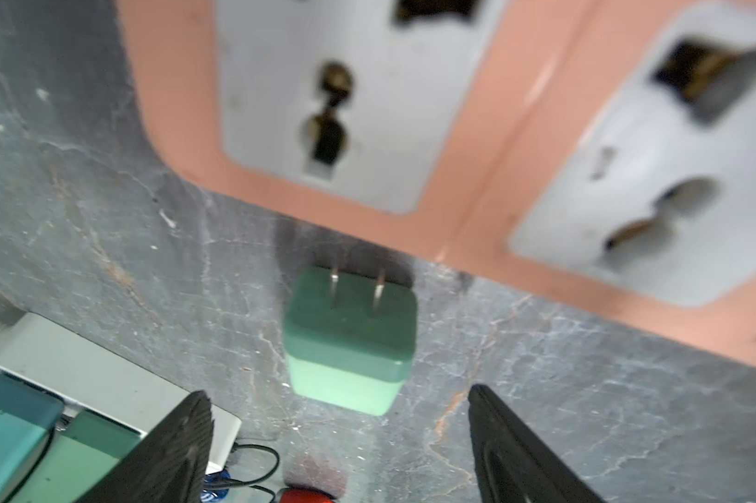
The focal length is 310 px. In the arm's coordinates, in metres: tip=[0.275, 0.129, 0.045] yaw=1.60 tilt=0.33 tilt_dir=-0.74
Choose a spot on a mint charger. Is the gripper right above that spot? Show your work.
Mint charger: at (350, 342)
Where the gripper would land: (346, 385)
Offset right in the image ≈ 0.001 m
Offset up in the image ≈ 0.019 m
Image right, in the arm's axes = (cos(yaw), sin(yaw)) = (cos(1.60), sin(1.60)) = (-0.029, 1.000)
Image up, in the arm's axes = (-sin(yaw), cos(yaw)) = (-1.000, -0.029)
Move = offset right · image right + offset up · image up = 0.001 · (-0.029, 1.000) + 0.019 · (-1.000, -0.029) = (-0.019, 0.000) m
Target = tip + move = (0.275, 0.129) + (-0.019, 0.000) = (0.256, 0.129) m
Distance to move = √((-0.019)² + 0.000²) = 0.019 m
Lined up (within 0.02 m)? 0.019 < 0.02, so yes
